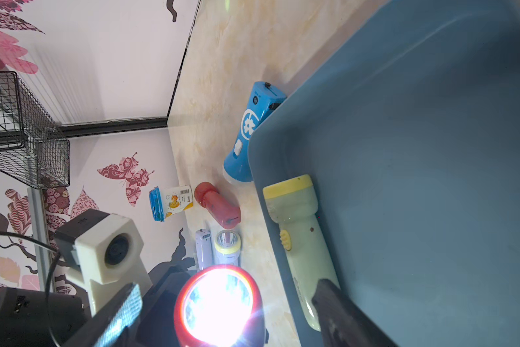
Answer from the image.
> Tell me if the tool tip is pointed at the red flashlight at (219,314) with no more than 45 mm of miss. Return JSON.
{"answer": true}
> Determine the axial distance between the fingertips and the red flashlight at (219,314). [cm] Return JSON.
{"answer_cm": 0.5}
